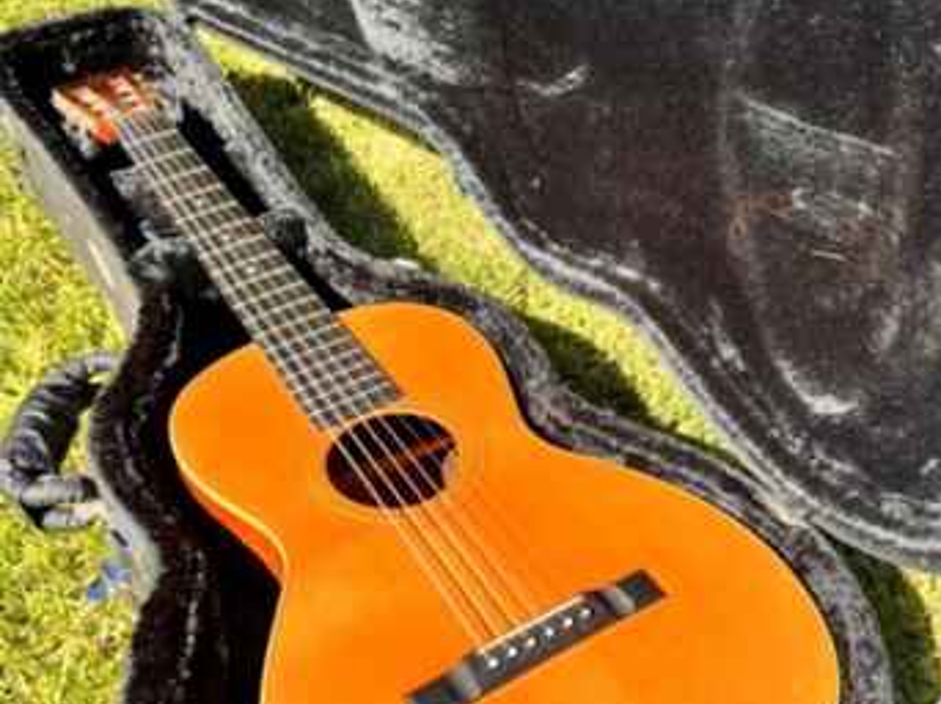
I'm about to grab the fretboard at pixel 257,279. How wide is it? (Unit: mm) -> 61
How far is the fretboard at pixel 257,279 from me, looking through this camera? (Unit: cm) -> 150.8
